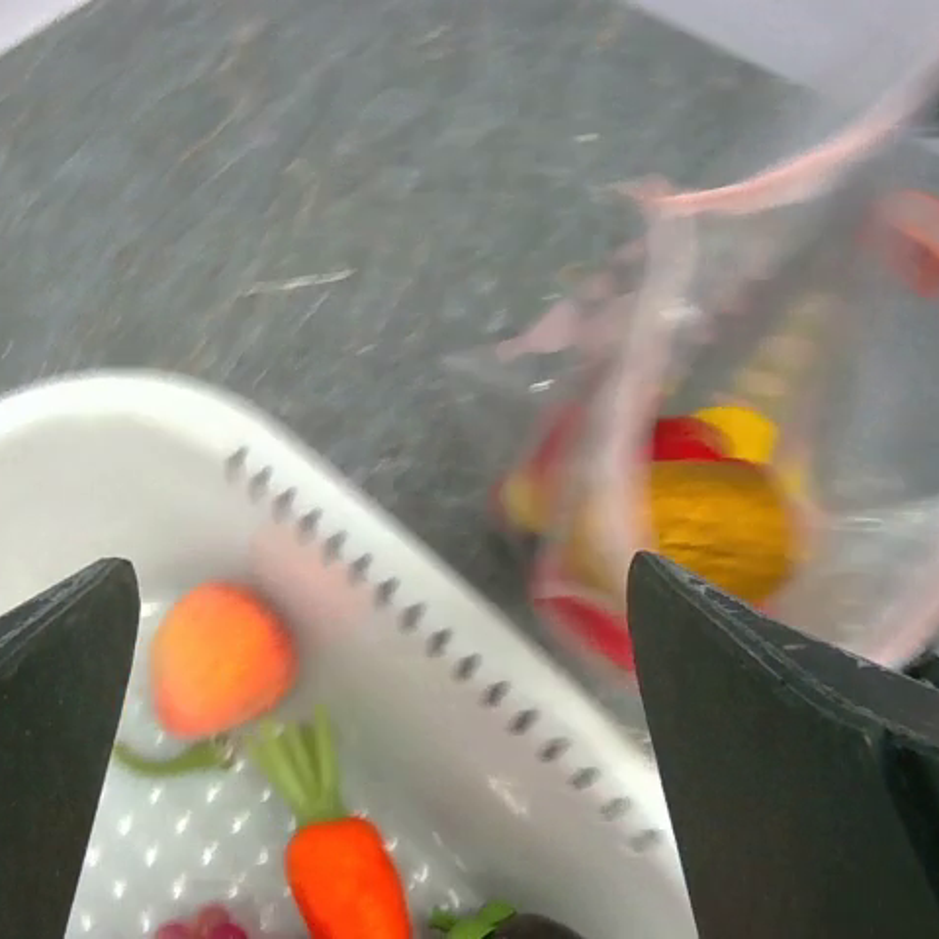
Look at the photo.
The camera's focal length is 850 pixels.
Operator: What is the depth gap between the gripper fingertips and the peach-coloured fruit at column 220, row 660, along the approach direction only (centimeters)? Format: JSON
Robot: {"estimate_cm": 8.3}
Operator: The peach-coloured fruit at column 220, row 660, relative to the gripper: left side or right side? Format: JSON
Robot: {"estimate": "left"}
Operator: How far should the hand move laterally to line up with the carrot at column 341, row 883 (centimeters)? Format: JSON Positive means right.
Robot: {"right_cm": -1.7}
